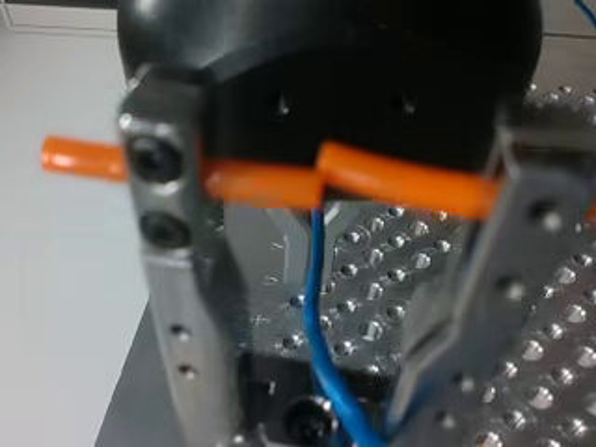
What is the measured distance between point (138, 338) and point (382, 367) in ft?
0.313

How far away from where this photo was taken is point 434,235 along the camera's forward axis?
0.263 metres

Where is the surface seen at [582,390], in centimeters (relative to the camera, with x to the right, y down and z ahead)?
(10.3, 6.0, 21.0)

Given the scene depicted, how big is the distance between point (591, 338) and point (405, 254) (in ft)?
0.257

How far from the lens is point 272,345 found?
21.9 centimetres

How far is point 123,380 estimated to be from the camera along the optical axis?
206 mm

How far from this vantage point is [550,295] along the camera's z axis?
0.793 ft

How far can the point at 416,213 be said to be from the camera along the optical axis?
272 millimetres

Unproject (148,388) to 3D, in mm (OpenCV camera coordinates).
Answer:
(-55, 61, 204)

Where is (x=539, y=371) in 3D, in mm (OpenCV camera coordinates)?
(89, 55, 215)

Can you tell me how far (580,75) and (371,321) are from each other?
0.237 metres

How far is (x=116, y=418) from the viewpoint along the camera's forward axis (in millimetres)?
196

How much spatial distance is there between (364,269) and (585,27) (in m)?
0.281

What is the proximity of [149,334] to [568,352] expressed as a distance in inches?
6.37

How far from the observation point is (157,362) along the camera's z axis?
0.212m

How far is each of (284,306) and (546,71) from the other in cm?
24.5

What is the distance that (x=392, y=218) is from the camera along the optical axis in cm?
27.0

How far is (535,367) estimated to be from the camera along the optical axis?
21.6cm
